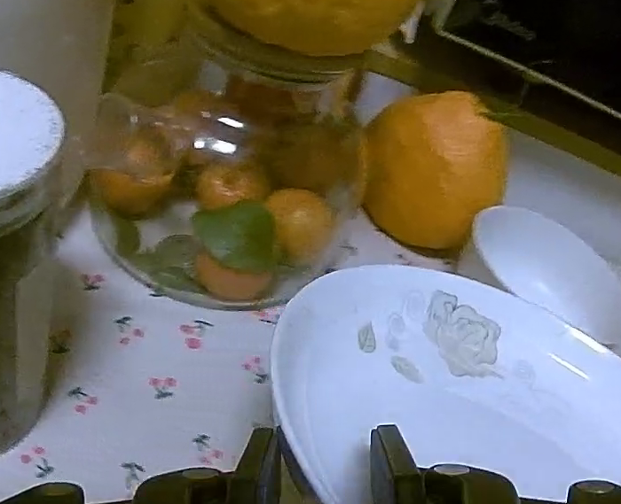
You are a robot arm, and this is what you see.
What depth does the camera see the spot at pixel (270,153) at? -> Approximately 25.7 cm.
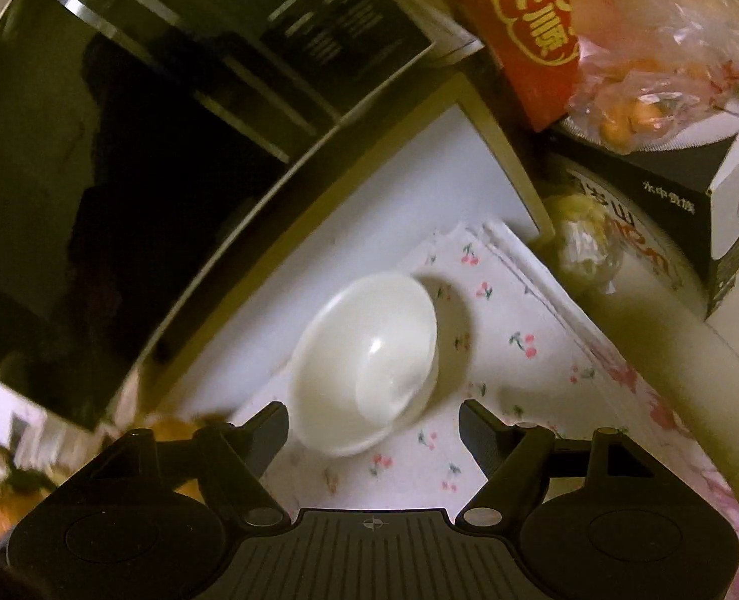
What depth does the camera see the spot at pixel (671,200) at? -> Approximately 26.0 cm.
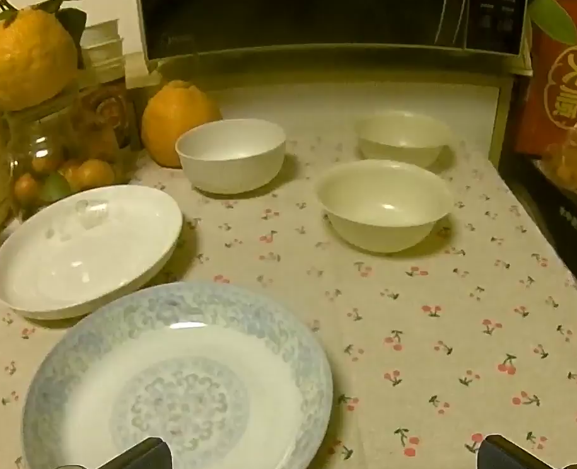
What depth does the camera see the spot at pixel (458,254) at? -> Approximately 36.6 cm.
